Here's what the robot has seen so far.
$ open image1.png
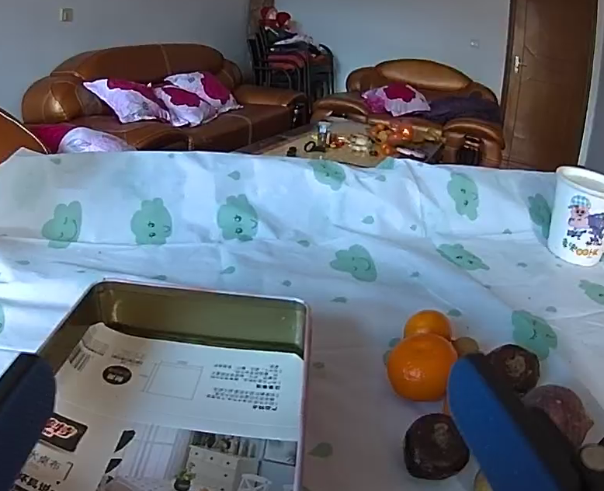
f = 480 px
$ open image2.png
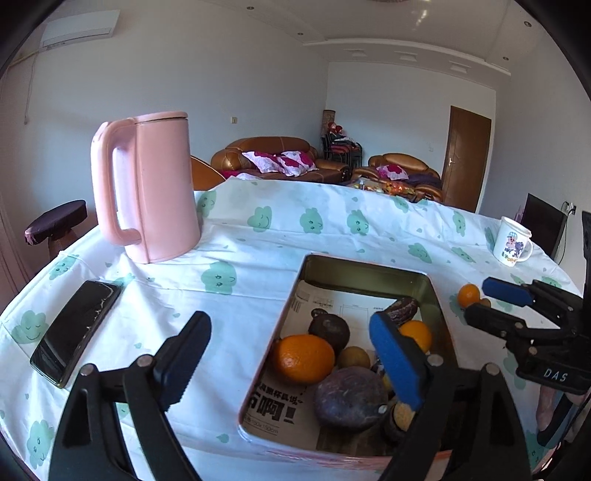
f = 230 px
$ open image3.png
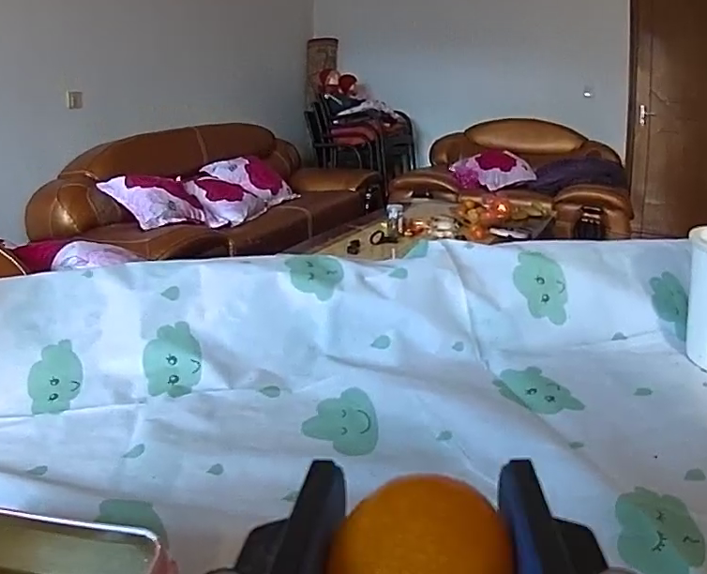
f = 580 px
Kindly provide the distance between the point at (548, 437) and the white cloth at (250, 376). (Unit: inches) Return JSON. {"answer_in": 7.9}
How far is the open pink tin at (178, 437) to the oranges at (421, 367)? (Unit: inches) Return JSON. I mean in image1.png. {"answer_in": 5.9}
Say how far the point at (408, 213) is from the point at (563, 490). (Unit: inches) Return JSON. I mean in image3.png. {"answer_in": 88.1}
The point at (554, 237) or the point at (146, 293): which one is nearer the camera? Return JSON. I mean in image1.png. {"answer": "point at (146, 293)"}
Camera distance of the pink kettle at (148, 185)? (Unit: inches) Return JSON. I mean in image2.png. {"answer_in": 10.0}
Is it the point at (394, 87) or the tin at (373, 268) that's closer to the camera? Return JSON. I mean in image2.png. {"answer": "tin at (373, 268)"}
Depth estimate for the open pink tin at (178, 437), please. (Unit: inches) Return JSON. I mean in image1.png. {"answer_in": 9.8}
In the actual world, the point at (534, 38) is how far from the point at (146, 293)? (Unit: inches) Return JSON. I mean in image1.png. {"answer_in": 180.8}
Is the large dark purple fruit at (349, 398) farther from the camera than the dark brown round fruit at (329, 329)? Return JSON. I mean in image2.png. {"answer": false}
